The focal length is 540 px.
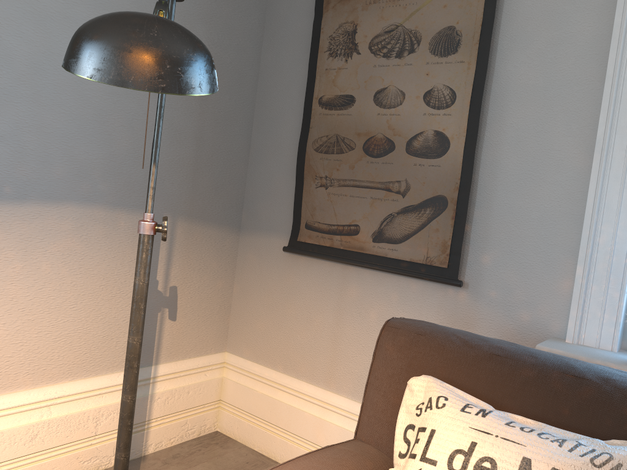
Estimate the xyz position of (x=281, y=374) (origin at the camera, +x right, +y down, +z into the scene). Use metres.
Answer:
(-0.13, 0.61, 2.31)

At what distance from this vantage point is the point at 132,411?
119 centimetres

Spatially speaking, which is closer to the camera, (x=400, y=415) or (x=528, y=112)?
(x=400, y=415)

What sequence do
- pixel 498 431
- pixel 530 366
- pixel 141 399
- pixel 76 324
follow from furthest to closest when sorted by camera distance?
pixel 141 399
pixel 76 324
pixel 530 366
pixel 498 431

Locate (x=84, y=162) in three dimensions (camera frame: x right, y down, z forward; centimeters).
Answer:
(-79, -24, 187)

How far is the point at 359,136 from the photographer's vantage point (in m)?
2.08

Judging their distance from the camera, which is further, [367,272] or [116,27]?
[367,272]

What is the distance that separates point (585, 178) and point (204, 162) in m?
1.44

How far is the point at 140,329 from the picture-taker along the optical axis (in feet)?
3.88

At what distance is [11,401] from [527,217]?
176 centimetres

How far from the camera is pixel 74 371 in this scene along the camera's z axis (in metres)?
1.94

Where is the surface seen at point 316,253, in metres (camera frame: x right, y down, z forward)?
(0.01, 0.09, 2.18)

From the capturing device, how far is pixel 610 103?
157 cm

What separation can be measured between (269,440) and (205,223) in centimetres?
96

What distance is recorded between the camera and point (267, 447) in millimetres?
2303

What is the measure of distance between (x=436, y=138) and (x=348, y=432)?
3.74 ft

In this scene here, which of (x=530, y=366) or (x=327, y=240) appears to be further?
(x=327, y=240)

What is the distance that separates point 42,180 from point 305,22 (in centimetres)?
124

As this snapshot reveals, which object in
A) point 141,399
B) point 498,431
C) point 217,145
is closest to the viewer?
point 498,431

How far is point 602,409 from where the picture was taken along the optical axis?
3.43 ft

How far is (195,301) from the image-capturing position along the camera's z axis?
7.70 ft

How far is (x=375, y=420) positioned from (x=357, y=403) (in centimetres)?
79

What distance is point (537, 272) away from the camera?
1705mm
